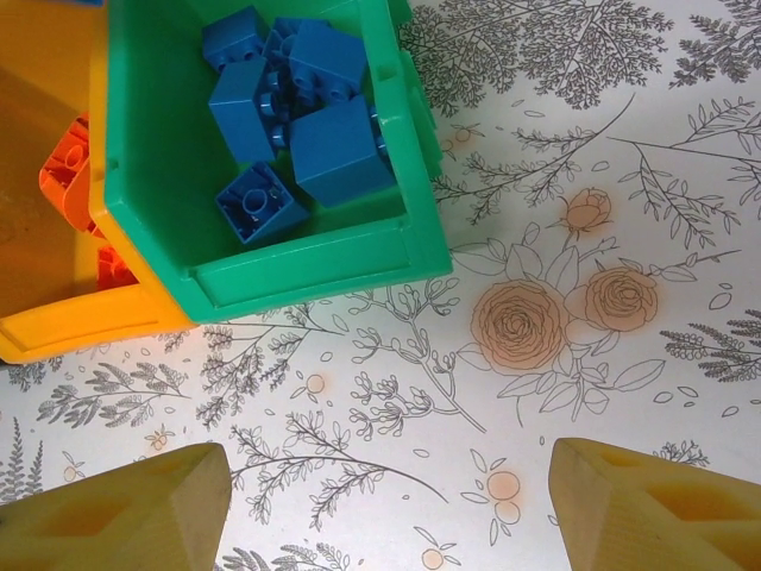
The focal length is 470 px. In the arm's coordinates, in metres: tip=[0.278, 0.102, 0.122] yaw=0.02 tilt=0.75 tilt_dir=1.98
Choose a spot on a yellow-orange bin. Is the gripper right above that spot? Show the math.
Yellow-orange bin: at (54, 42)
Spot straight below the gripper: (475, 428)
Gap right in the image: about -0.205 m
Gap up in the image: about 0.205 m
Image right, in the arm's axes = (cos(yaw), sin(yaw)) = (cos(0.02), sin(0.02)) = (1.000, 0.020)
Image up, in the arm's axes = (-sin(yaw), cos(yaw)) = (-0.020, 1.000)
Move = gap right * image right + gap up * image up = -0.205 * (1.000, 0.020) + 0.205 * (-0.020, 1.000) = (-0.209, 0.201) m
Goal = tip + move = (0.278, 0.102) + (-0.209, 0.201) = (0.069, 0.303) m
Length of the move = sqrt((-0.209)^2 + 0.201^2) = 0.290 m
Lined up (within 0.02 m)? 0.290 >= 0.02, so no
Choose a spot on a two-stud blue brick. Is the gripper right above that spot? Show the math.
Two-stud blue brick: at (259, 208)
Spot straight below the gripper: (475, 428)
Gap right in the image: about -0.095 m
Gap up in the image: about 0.105 m
Image right, in the arm's axes = (cos(yaw), sin(yaw)) = (cos(0.02), sin(0.02)) = (1.000, 0.020)
Image up, in the arm's axes = (-sin(yaw), cos(yaw)) = (-0.020, 1.000)
Move = gap right * image right + gap up * image up = -0.095 * (1.000, 0.020) + 0.105 * (-0.020, 1.000) = (-0.097, 0.103) m
Goal = tip + move = (0.278, 0.102) + (-0.097, 0.103) = (0.181, 0.205) m
Length of the move = sqrt((-0.097)^2 + 0.103^2) = 0.141 m
Lined up (within 0.02 m)? 0.141 >= 0.02, so no
